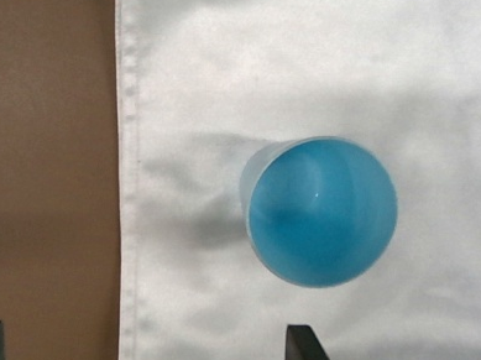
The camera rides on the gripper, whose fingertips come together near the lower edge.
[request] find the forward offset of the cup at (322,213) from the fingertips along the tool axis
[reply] 149mm
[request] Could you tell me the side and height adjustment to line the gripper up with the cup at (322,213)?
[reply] Right by 105mm, up by 18mm
